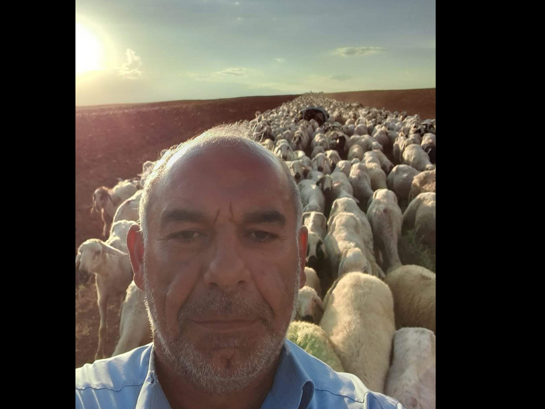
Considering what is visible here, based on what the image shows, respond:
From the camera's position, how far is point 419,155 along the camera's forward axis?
912cm

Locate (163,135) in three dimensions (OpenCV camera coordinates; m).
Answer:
(-0.72, -0.46, 3.39)

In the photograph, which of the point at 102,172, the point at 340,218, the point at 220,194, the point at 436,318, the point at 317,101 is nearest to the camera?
the point at 220,194

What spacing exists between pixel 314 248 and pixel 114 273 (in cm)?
216

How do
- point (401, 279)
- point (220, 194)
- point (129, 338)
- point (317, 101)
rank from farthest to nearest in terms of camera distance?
1. point (401, 279)
2. point (129, 338)
3. point (317, 101)
4. point (220, 194)

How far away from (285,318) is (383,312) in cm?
266

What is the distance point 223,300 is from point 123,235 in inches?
166

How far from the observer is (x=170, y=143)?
2.98 m

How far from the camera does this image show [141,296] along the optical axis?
4244mm

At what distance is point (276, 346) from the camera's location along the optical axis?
6.51ft

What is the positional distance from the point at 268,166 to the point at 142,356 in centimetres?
95

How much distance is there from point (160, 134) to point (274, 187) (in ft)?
5.52

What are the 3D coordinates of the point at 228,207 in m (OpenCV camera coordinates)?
(-0.16, 0.01, 1.86)

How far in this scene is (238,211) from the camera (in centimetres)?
187

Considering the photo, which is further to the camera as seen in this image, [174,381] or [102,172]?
[102,172]

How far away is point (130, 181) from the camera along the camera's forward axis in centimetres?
813

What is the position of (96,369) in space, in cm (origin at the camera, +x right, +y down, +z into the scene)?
(-73, 68, 213)

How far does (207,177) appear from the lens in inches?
74.8

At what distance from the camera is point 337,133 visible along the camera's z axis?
8236 mm

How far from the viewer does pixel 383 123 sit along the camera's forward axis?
10.9 m

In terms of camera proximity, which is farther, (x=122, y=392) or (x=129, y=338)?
(x=129, y=338)

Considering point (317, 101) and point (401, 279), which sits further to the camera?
point (401, 279)

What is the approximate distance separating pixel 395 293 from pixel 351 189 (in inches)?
120
